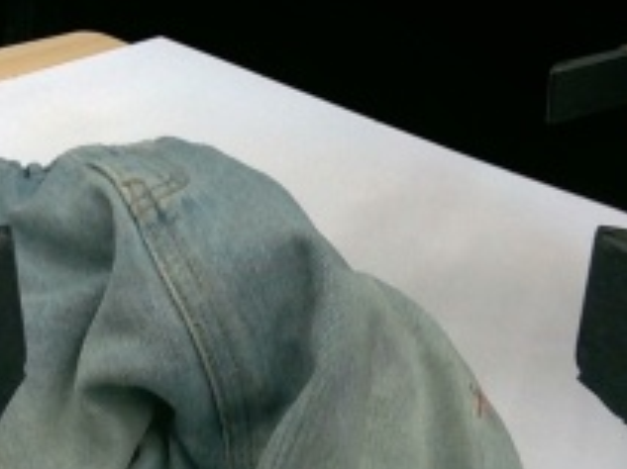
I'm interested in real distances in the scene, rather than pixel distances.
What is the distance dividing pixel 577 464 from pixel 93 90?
0.43m

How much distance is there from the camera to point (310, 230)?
0.647ft

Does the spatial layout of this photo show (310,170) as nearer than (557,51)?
Yes

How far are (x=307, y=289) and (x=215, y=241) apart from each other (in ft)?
0.10

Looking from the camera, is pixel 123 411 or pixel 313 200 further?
pixel 313 200

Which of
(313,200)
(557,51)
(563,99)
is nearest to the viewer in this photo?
(563,99)

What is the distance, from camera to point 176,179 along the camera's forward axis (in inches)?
8.56

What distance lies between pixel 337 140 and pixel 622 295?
0.46 m

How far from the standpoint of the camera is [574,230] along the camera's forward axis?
1.622 ft

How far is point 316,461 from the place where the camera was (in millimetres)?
184

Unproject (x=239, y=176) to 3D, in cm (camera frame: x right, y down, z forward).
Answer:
(-2.7, -2.1, 22.6)

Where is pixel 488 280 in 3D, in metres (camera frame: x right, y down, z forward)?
(0.107, 0.028, 0.414)

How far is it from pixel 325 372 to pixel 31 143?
327 mm

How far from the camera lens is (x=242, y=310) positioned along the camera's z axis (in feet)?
0.60

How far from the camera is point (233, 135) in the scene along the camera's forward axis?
506 mm

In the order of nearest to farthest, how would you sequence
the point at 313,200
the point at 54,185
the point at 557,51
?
the point at 54,185, the point at 313,200, the point at 557,51

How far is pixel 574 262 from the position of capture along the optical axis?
456mm

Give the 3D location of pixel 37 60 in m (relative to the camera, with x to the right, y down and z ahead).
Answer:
(-0.263, -0.166, 0.581)

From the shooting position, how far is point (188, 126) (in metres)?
0.50

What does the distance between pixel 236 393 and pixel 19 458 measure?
0.07 metres

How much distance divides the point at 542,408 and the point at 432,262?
4.64 inches

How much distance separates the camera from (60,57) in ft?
1.97

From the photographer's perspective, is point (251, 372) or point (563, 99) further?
point (563, 99)
